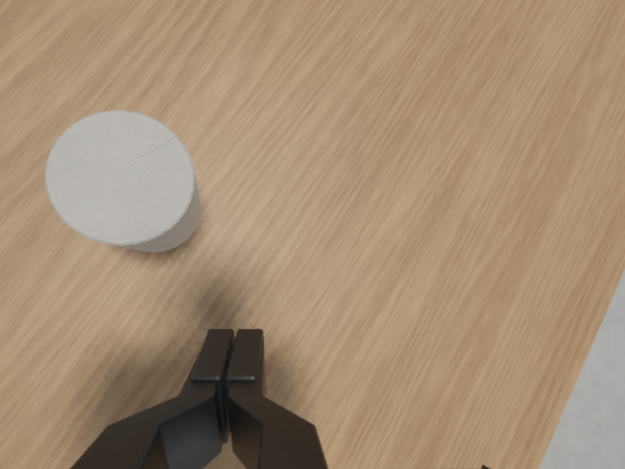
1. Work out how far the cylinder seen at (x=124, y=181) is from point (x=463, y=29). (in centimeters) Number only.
25.9
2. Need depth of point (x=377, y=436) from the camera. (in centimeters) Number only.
22.5
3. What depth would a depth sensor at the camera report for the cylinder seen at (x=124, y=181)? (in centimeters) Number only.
13.0
